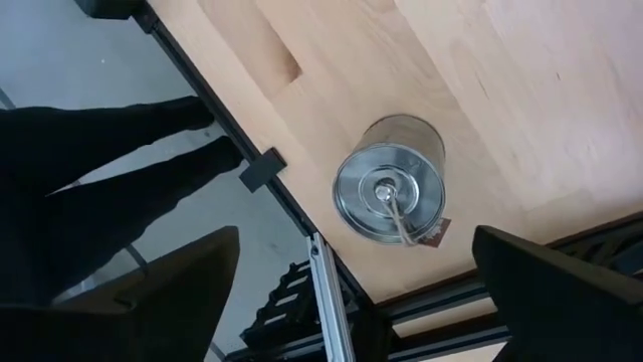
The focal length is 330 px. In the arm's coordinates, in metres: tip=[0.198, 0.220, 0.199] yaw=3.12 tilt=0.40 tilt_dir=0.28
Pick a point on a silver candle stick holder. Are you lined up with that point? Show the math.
Silver candle stick holder: pixel (390, 191)
Where the gripper would land: (424, 106)
Offset right in the image ≈ -0.006 m
Offset up in the image ≈ -0.035 m
Image right, in the arm's axes = (cos(yaw), sin(yaw)) = (cos(3.12), sin(3.12)) = (-1.000, 0.022)
Image up, in the arm's axes = (-sin(yaw), cos(yaw)) = (-0.022, -1.000)
Move = offset right × image right + offset up × image up = -0.006 × (-1.000, 0.022) + (-0.035) × (-0.022, -1.000) = (0.007, 0.035) m
New position = tip + move = (0.198, 0.220) + (0.007, 0.035) = (0.205, 0.255) m
Length of the move = √(0.007² + 0.035²) = 0.036 m
Lined up (within 0.02 m)? 0.036 ≥ 0.02, so no
